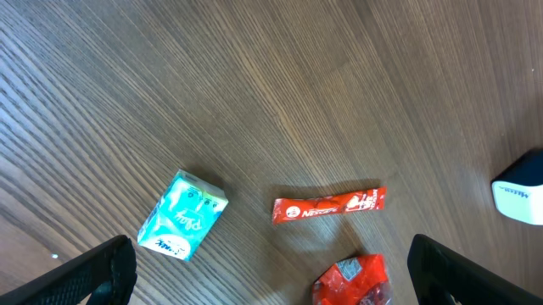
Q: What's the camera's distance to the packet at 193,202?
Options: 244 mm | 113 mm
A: 244 mm
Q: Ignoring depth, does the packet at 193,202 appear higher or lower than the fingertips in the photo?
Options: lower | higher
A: higher
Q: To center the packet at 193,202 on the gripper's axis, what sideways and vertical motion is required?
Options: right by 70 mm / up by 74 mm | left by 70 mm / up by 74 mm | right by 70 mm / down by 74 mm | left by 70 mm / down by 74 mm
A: left by 70 mm / down by 74 mm
